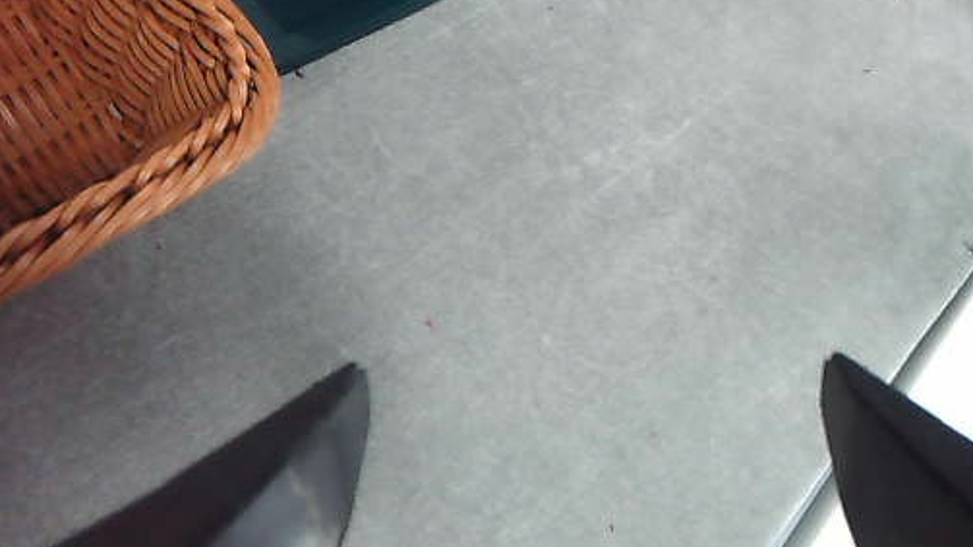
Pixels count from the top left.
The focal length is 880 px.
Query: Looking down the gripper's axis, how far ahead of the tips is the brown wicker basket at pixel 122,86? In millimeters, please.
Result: approximately 182 millimeters
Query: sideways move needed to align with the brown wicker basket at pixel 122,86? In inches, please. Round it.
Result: left by 6 inches
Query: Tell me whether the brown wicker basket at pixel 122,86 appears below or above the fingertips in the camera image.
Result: above
